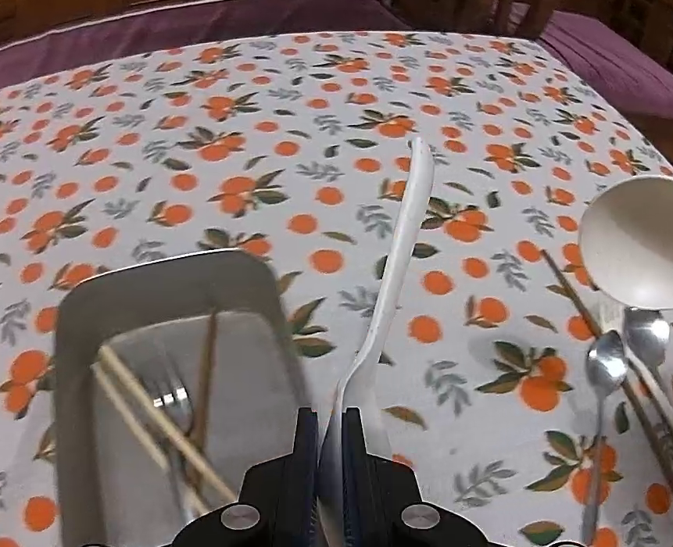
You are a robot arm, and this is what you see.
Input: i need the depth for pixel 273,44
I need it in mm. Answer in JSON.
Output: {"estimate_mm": 566}
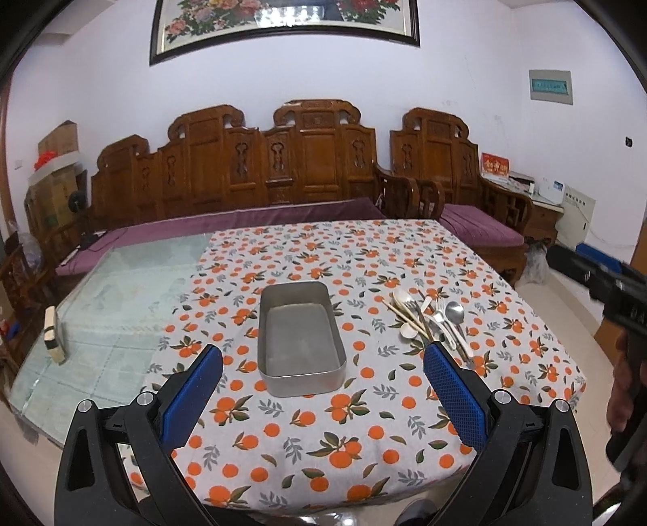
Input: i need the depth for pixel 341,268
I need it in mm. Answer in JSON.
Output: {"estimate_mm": 613}
